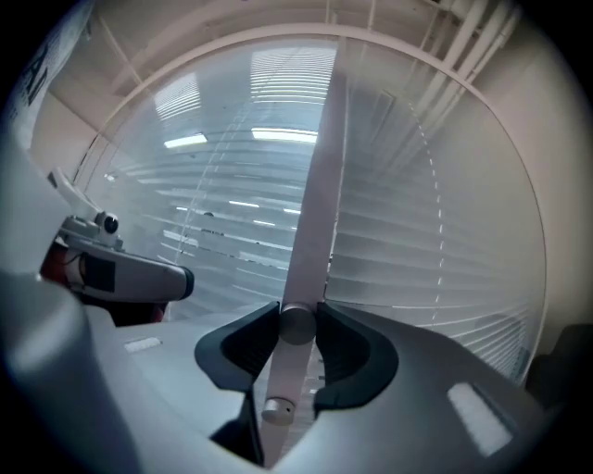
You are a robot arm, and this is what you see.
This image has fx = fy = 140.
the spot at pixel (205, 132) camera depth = 8.2 inches.
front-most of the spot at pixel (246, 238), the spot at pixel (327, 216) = The spot at pixel (327, 216).
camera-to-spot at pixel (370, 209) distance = 5.8 inches.
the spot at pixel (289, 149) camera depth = 7.1 inches.
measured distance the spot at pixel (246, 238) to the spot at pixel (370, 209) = 5.7 inches.
